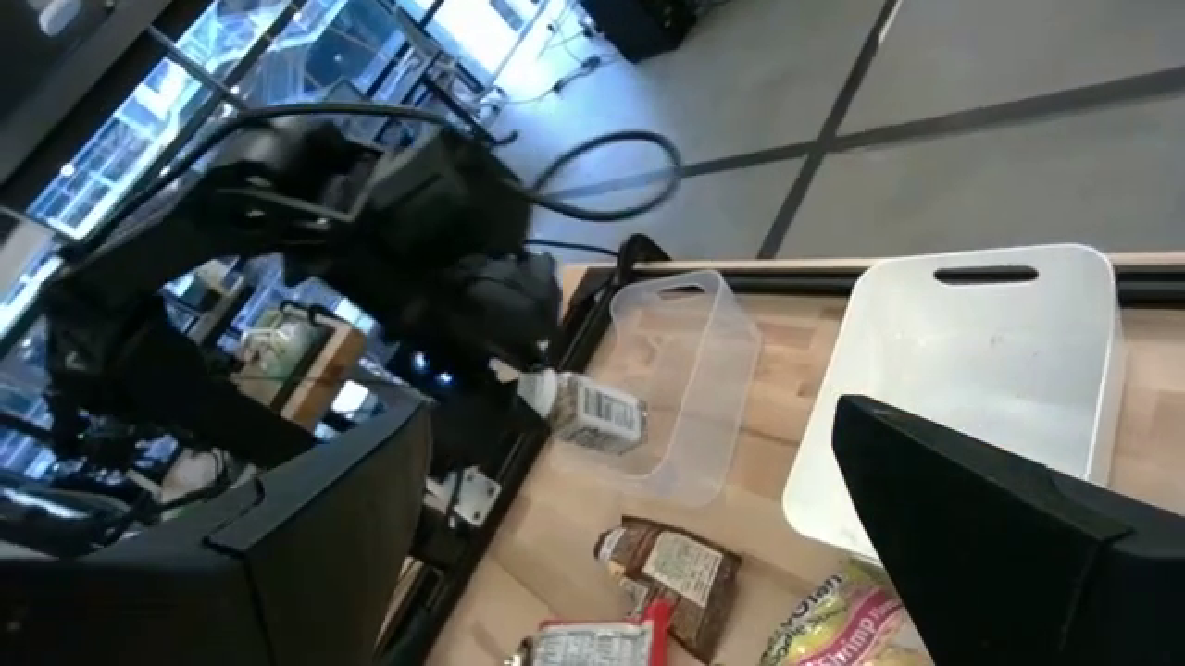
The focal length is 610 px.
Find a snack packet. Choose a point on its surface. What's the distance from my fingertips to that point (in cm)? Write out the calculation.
Where the fingertips would meet: pixel (647, 431), depth ≈ 10.9 cm
Snack packet: pixel (669, 565), depth ≈ 47.3 cm
Ahead = object depth − fingertip depth = 47.3 − 10.9 = 36.4 cm
Right of the fingertips ≈ 5.2 cm
Down from the fingertips ≈ 16.8 cm
Straight-line distance = √(ahead² + right² + down²) = √(36.4² + 5.2² + 16.8²) = 40.4 cm
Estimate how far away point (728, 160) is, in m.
2.376
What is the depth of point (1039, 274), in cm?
34.7
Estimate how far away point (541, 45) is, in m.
4.817
